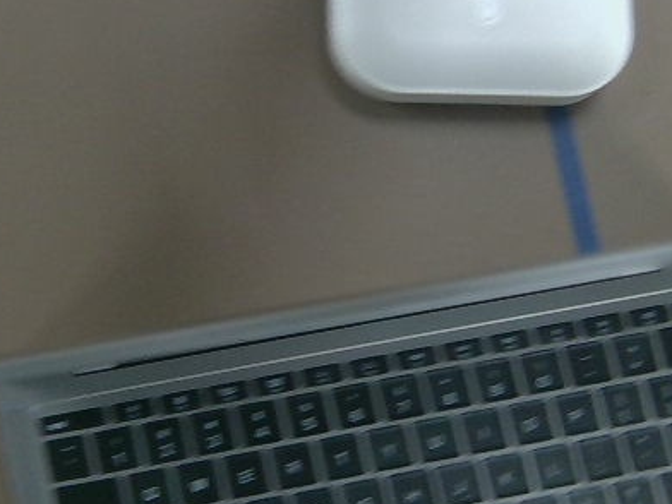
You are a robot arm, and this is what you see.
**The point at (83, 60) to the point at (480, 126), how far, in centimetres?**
Approximately 16.6 centimetres.

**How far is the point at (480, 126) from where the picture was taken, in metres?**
Approximately 0.333 metres.

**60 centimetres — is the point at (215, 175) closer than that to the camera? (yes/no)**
Yes.

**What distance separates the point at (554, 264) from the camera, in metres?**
Approximately 0.329 metres.

